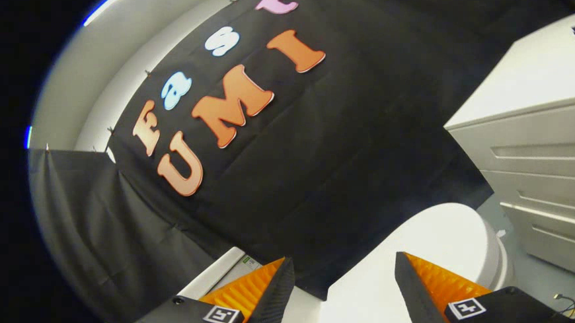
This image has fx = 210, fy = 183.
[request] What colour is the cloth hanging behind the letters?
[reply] The cloth is black.
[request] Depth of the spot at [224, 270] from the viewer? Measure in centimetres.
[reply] I'd estimate 50.6 cm.
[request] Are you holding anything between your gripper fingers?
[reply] No, nothing.
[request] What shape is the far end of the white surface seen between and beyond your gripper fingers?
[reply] Its far end is rounded.
